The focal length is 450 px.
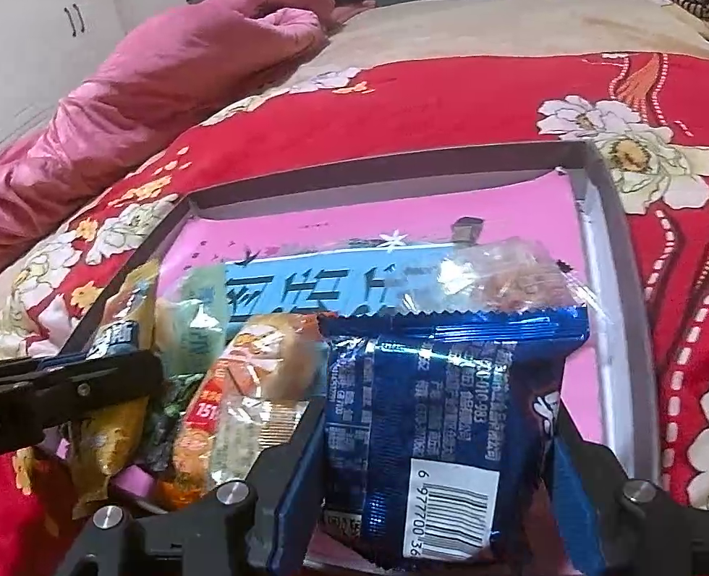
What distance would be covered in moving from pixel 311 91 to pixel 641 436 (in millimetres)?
564

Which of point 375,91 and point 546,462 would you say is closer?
point 546,462

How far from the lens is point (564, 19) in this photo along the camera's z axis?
701mm

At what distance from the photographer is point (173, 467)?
15.2 cm

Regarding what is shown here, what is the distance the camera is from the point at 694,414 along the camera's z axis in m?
0.113

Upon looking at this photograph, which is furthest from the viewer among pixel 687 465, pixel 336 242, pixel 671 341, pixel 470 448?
pixel 336 242

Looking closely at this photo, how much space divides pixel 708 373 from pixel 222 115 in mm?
699

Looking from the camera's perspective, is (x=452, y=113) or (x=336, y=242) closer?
(x=336, y=242)

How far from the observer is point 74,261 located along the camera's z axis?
1.235ft

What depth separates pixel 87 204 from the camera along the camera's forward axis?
658 millimetres

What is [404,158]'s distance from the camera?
0.873 feet

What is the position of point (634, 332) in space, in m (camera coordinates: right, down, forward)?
(0.094, 0.015, 0.128)

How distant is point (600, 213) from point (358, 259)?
0.130m

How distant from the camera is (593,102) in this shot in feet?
1.081

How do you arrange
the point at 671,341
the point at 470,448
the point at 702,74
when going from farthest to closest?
the point at 702,74 → the point at 671,341 → the point at 470,448

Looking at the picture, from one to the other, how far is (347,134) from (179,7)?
61.6 cm

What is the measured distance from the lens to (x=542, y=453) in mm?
91

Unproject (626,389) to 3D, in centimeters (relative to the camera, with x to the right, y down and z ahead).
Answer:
(8.9, 3.5, 12.5)

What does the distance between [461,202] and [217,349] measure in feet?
0.516

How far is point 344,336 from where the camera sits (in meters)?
0.105

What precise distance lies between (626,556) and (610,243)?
0.502 ft

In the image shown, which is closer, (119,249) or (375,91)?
(119,249)

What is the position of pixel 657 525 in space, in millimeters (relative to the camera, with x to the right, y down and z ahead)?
(50, 42, 55)
